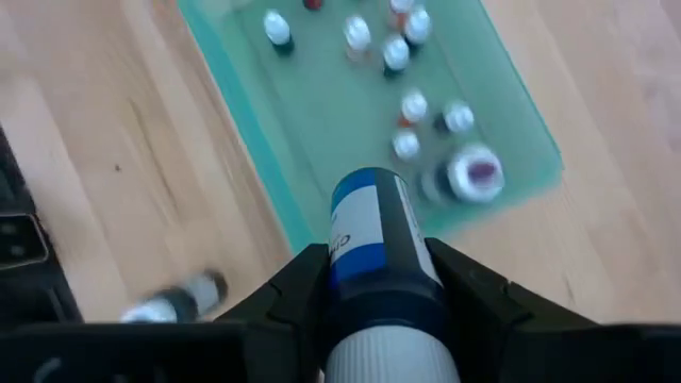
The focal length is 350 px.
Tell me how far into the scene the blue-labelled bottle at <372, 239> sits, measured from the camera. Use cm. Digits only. 8.5
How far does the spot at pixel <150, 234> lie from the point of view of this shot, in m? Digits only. 0.293
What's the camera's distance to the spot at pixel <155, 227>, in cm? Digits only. 29.4
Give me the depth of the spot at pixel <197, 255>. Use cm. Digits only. 29.1
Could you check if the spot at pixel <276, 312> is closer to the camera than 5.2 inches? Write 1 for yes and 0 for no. 1
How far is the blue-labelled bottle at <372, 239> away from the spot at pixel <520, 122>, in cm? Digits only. 26.1
